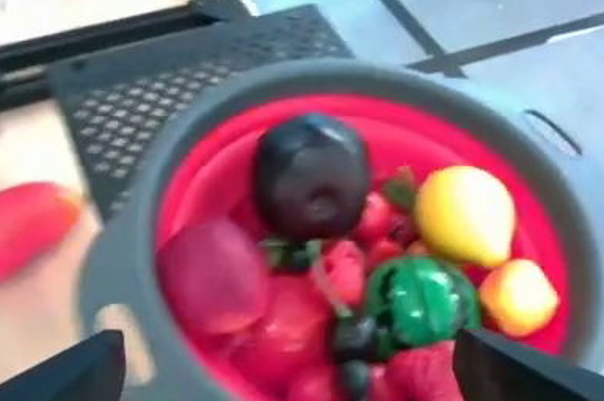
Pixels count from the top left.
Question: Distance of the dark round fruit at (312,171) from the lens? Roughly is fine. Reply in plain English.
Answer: Relative to the camera, the dark round fruit at (312,171) sits at a depth of 21 cm.

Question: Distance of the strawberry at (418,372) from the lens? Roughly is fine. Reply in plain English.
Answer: Relative to the camera, the strawberry at (418,372) sits at a depth of 20 cm.

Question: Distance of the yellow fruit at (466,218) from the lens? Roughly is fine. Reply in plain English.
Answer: Relative to the camera, the yellow fruit at (466,218) sits at a depth of 23 cm.

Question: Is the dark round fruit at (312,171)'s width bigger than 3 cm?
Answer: Yep.

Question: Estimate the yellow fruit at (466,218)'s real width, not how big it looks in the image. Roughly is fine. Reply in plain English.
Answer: The yellow fruit at (466,218) is approximately 4 cm in width.

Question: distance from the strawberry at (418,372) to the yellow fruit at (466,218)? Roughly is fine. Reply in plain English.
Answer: The direct distance between the strawberry at (418,372) and the yellow fruit at (466,218) works out to 8 cm.

